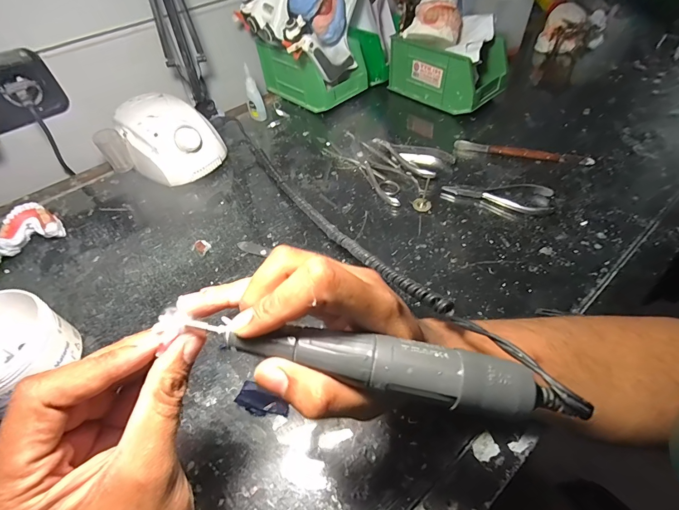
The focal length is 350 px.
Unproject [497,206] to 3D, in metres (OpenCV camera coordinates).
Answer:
(0.191, -0.058, 0.421)

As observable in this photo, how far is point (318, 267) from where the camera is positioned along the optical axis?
0.484 ft

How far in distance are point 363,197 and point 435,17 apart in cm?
30.5

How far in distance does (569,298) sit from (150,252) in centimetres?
45.0

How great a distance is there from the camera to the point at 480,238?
1.280 feet

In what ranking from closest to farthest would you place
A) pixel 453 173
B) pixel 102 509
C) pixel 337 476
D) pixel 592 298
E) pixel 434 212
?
pixel 102 509 → pixel 337 476 → pixel 592 298 → pixel 434 212 → pixel 453 173

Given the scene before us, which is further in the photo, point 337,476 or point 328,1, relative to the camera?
point 328,1

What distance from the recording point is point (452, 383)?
155 millimetres

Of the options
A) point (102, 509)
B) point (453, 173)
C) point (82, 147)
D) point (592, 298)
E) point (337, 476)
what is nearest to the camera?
point (102, 509)

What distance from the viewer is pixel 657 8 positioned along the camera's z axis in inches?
31.64

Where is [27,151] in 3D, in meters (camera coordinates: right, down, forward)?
(-0.432, -0.143, 0.482)

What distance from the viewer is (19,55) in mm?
425

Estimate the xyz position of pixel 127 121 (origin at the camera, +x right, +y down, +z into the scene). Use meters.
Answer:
(-0.279, -0.175, 0.458)

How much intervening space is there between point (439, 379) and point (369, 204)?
0.305 m

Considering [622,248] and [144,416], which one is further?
[622,248]

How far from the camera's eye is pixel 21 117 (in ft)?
1.468

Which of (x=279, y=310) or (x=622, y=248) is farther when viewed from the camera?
(x=622, y=248)

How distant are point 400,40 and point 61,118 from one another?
1.679 ft

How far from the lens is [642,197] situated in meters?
0.409

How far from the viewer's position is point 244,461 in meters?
0.263

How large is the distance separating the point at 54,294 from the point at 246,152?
30.3 centimetres

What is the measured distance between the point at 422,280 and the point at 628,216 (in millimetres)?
253

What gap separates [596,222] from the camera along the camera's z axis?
391mm
